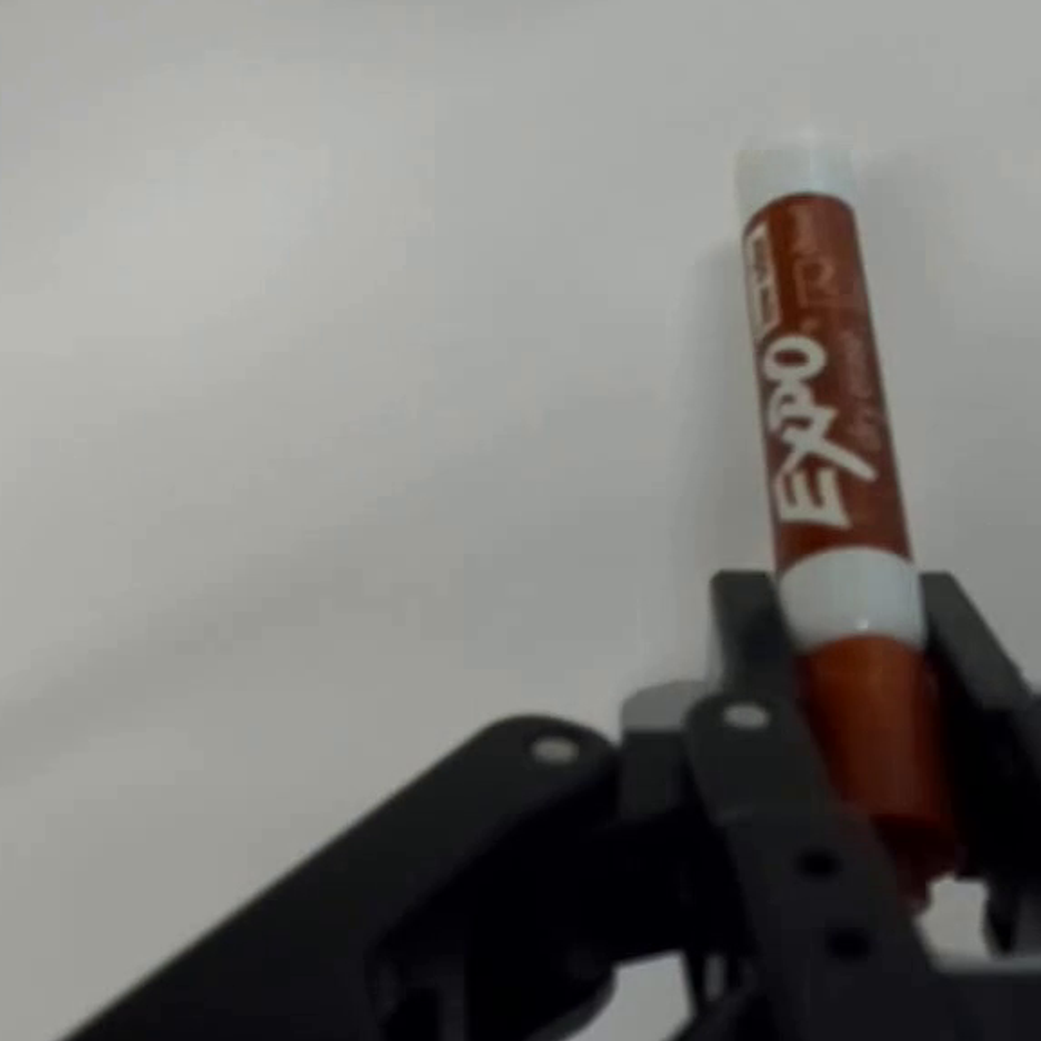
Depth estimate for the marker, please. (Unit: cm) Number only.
16.9
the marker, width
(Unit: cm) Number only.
1.6
